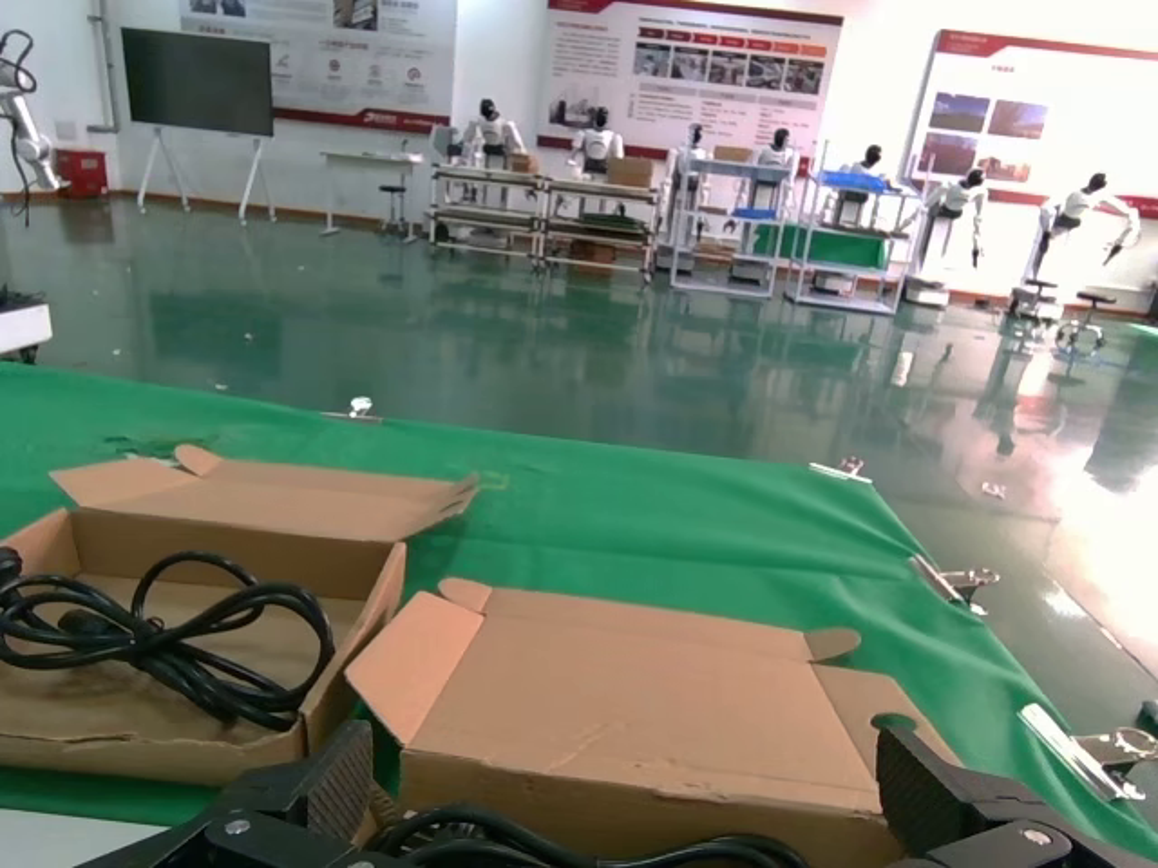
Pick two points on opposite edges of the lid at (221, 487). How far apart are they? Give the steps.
Real size: about 30.9 cm
Endpoints: (70, 470), (458, 514)
Size in pixels = sqrt((458 - 70)^2 + (514 - 470)^2) = 390 px
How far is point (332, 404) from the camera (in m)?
3.219
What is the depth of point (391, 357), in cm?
392.6
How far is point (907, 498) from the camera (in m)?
3.015
